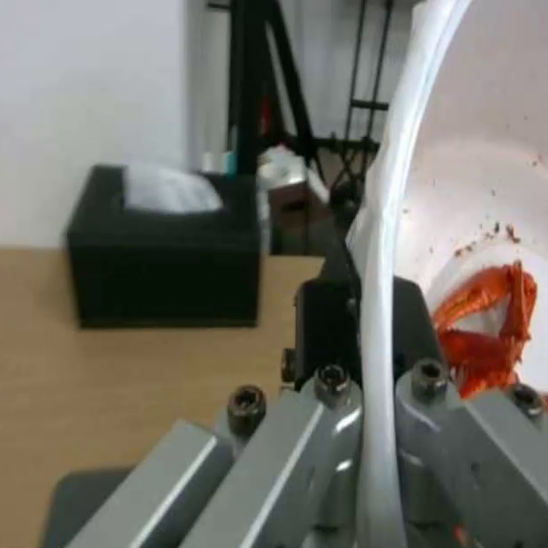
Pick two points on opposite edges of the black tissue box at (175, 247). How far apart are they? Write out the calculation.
True size ~ 19.3 cm
Opposite edges: (66, 247), (259, 247)
Size in pixels = 259 - 66 = 193 px
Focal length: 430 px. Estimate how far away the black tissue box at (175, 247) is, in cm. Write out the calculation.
Depth = focal length * true size / size in pixels = 430 * 19.3 / 193 = 43.0 cm
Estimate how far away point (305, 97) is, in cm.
283.3
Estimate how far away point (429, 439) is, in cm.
9.6
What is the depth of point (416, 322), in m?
0.121
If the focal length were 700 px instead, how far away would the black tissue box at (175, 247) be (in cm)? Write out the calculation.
Depth = focal length * true size / size in pixels = 700 * 19.3 / 193 = 70.0 cm
